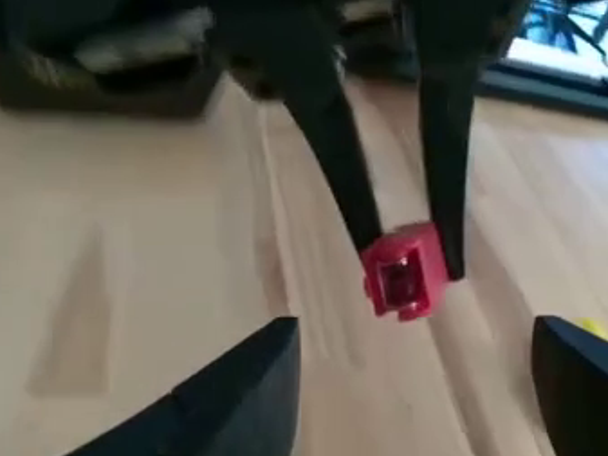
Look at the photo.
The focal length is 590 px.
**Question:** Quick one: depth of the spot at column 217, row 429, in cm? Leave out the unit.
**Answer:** 6.5

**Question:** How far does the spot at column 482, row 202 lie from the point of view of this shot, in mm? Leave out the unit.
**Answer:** 470

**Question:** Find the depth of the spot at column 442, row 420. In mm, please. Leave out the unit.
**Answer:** 310

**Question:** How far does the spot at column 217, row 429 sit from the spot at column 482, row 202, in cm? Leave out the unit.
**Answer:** 43.7

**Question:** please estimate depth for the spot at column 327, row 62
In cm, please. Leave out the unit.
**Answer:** 15.0

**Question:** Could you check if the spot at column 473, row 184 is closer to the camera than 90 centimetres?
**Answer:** Yep.

